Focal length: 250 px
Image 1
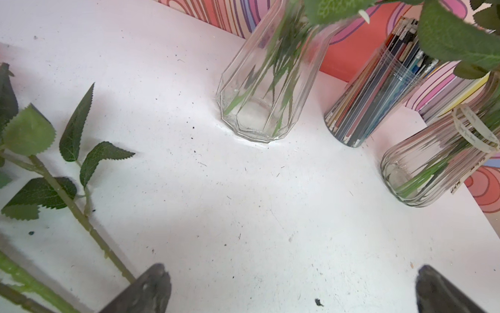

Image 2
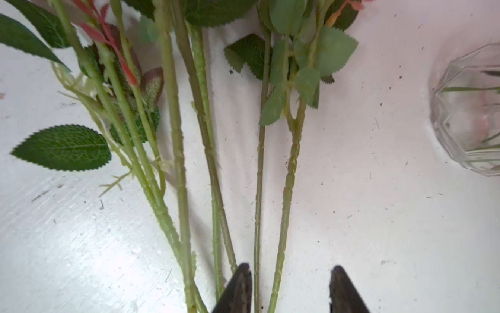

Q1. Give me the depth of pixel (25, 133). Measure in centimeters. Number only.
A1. 16.9

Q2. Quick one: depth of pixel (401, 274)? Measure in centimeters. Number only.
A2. 22.8

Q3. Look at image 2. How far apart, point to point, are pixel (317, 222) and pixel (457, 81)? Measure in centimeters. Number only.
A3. 16.9

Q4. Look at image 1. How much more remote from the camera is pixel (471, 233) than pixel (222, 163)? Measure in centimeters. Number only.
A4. 12.4

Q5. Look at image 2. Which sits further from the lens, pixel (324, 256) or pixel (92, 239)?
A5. pixel (324, 256)

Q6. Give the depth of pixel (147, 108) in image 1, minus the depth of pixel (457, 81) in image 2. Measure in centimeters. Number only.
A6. 10.4

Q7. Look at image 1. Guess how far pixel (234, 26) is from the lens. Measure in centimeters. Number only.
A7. 48.7

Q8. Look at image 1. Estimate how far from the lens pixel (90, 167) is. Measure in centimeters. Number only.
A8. 20.9

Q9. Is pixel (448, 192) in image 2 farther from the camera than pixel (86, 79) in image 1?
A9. Nope.

